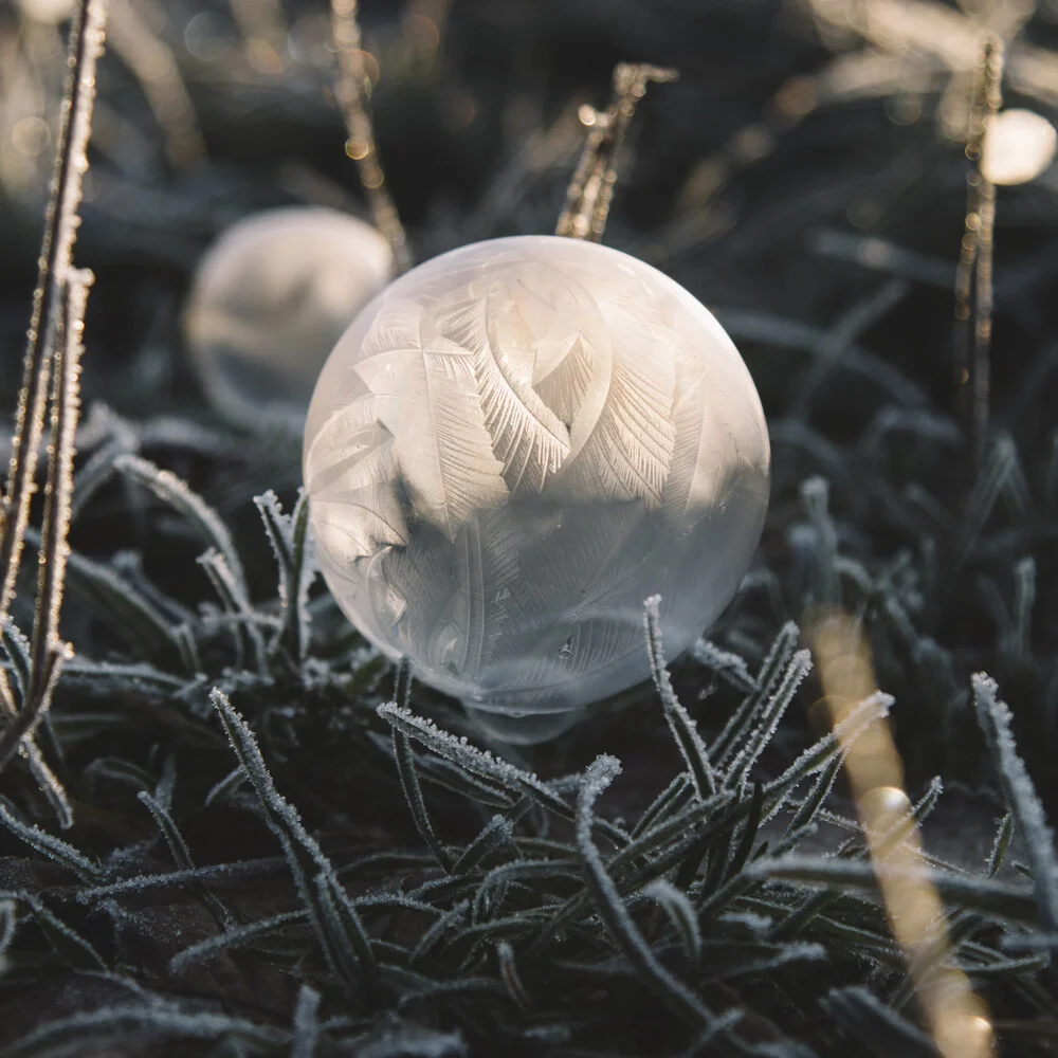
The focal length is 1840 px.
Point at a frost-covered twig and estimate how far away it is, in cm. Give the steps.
Position in the image: (977, 257)
Endpoints: (973, 467), (986, 41)
Size in pixels = sqrt((986 - 973)^2 + (467 - 41)^2) = 426 px
Real size: about 5.5 cm
Depth = focal length * real size / size in pixels = 1840 * 5.5 / 426 = 23.8 cm
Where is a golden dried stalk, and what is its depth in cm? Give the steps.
Position in the image: (605, 151)
Endpoints: (571, 236), (639, 65)
Size in pixels = sqrt((639 - 571)^2 + (236 - 65)^2) = 184 px
Real size: about 2.3 cm
Depth = focal length * real size / size in pixels = 1840 * 2.3 / 184 = 23.0 cm
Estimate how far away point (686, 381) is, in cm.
19.1
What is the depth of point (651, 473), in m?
0.189
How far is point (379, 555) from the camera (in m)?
0.193
